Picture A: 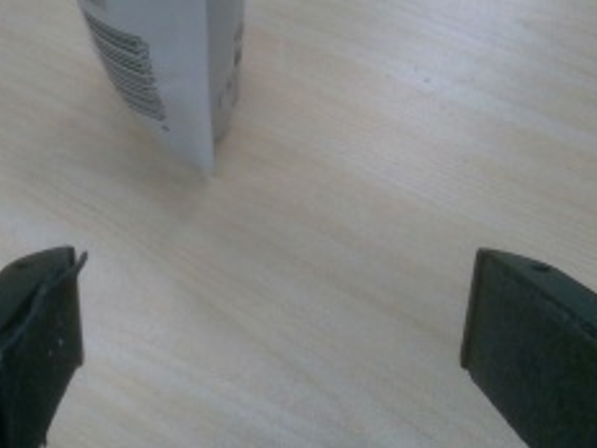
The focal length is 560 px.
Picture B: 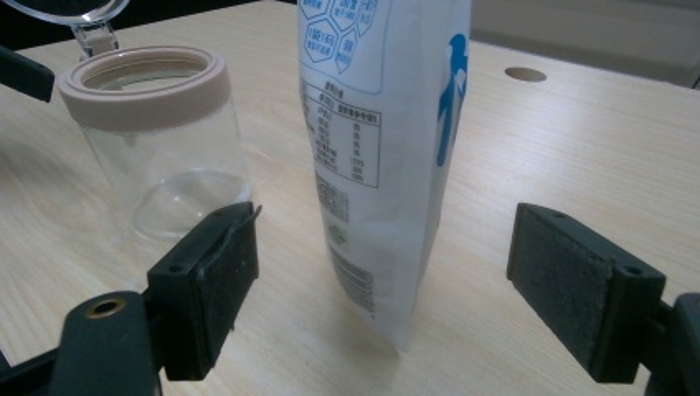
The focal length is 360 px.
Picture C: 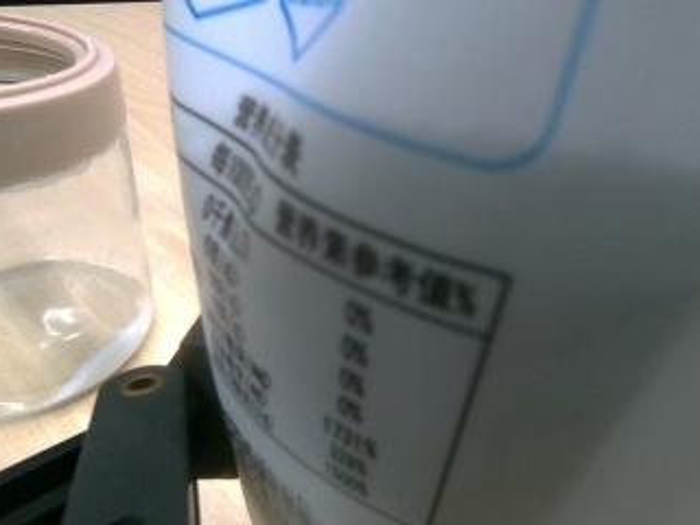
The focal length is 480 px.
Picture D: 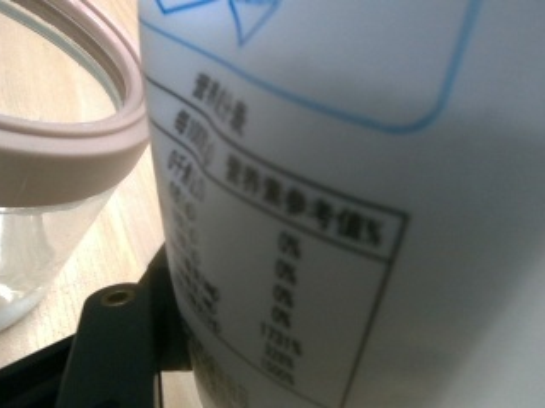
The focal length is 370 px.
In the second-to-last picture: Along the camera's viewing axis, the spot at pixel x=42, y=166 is 10.9 cm out.
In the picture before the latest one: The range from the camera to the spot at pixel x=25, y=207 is 11.4 cm.
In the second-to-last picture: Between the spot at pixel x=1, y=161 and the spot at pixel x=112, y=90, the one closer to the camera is the spot at pixel x=1, y=161.
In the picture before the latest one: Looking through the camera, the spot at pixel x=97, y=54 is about 12.6 cm away.
